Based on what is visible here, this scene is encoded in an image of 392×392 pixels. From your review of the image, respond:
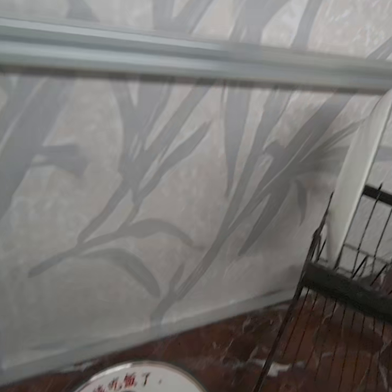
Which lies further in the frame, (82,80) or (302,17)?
(302,17)

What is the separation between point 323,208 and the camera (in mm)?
593

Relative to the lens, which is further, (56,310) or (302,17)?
(56,310)

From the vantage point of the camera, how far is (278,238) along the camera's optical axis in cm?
59.3

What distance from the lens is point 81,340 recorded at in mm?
554

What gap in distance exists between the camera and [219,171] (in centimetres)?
48.6

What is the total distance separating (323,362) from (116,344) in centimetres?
31.1

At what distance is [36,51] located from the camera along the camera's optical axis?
325 millimetres

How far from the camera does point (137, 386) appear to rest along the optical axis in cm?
48.5

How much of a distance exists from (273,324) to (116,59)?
17.23 inches

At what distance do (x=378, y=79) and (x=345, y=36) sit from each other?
68 mm

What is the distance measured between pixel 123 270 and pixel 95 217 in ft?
0.299

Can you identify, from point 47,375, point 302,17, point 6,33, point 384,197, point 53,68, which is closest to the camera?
point 6,33

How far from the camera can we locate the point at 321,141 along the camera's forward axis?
514 millimetres

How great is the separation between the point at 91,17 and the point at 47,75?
0.063 metres

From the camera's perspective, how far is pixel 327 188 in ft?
1.876

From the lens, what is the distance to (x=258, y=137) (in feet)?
1.564

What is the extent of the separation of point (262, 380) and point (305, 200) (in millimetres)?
263

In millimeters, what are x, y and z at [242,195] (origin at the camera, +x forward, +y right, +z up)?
(519, 70, 0)

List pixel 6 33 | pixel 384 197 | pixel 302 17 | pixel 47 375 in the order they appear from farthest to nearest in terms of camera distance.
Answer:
pixel 47 375
pixel 384 197
pixel 302 17
pixel 6 33

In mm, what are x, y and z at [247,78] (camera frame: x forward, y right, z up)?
(385, 58, 117)

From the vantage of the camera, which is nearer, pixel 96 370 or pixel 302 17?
pixel 302 17

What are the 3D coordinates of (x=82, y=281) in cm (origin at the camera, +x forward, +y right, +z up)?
(50.7, -13.8, -10.4)
